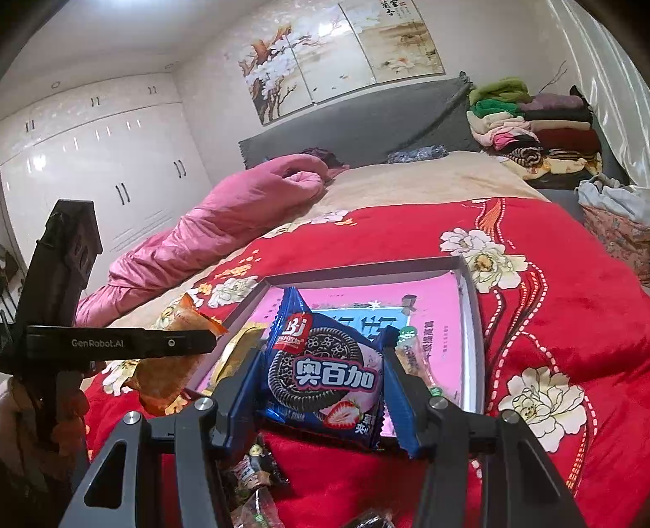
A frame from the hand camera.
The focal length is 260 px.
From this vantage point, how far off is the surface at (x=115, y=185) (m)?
around 1.764 m
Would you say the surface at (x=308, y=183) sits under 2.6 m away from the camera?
yes
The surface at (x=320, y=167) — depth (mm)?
around 1450 mm
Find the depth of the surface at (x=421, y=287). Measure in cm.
around 29.5 cm
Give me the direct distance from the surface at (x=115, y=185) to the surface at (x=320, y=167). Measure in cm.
around 200.2 cm
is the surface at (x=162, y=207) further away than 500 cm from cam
no
